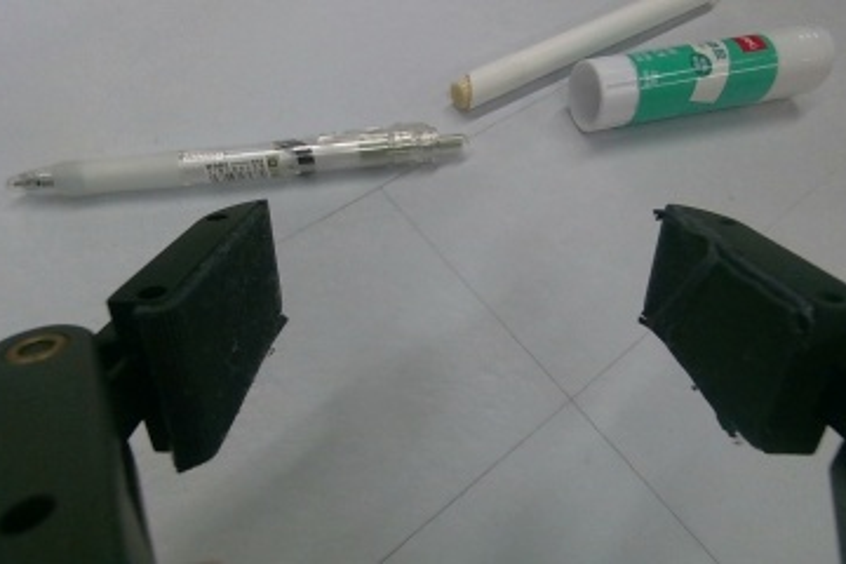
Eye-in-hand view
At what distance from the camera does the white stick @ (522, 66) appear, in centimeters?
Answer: 19.5 cm.
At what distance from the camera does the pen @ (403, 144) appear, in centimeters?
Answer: 17.6 cm.
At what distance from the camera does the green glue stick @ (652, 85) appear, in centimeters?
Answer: 17.6 cm.
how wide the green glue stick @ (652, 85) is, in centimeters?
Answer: 2.3 cm.
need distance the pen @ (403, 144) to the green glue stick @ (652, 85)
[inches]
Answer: 3.5 in.
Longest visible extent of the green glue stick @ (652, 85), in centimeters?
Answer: 9.8 cm.
